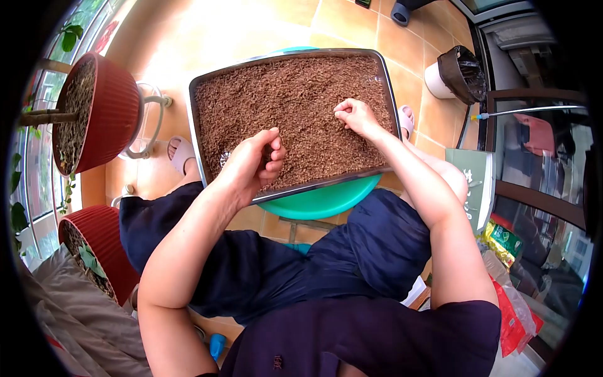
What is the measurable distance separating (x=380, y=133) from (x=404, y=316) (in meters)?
0.327

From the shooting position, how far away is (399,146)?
0.332 m

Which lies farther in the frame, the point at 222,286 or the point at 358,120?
the point at 358,120

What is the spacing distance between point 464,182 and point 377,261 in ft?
0.896

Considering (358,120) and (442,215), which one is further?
(358,120)

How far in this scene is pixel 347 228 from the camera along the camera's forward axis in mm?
496

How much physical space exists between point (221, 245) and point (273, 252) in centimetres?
17.5

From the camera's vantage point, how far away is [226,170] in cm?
24.1

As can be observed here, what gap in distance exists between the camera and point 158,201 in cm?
31.2

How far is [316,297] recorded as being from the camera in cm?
32.9

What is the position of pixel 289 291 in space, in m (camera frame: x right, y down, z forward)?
(-0.029, 0.205, 0.369)

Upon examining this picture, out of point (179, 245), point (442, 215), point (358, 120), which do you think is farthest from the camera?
point (358, 120)

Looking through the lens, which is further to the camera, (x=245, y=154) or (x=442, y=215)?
(x=442, y=215)

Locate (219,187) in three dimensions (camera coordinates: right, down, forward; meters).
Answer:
(-0.108, -0.007, 0.232)

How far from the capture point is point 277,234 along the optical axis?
740mm

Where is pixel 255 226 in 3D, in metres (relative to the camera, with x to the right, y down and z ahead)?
(-0.183, 0.125, 0.716)

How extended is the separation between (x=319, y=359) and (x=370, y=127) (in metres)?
0.406

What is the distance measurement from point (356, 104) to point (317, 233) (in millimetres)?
531

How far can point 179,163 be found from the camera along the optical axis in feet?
1.885

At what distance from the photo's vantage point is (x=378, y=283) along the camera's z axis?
0.382 metres

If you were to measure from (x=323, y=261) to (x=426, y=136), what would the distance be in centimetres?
78.1

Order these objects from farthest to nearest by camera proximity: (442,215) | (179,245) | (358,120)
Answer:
(358,120), (442,215), (179,245)

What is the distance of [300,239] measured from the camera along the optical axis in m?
0.784
